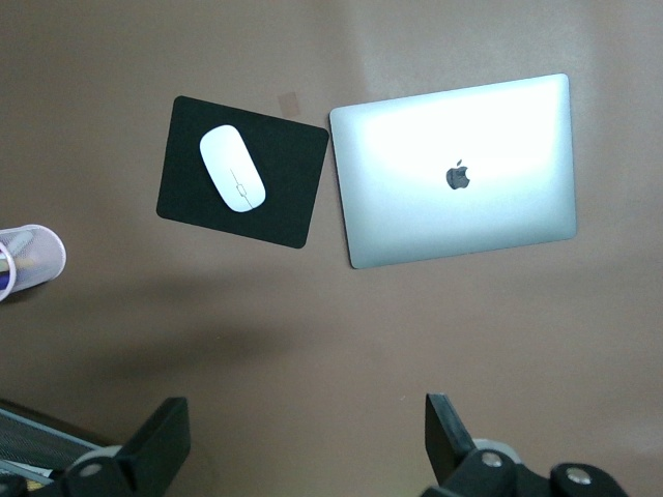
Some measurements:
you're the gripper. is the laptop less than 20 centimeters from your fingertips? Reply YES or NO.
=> NO.
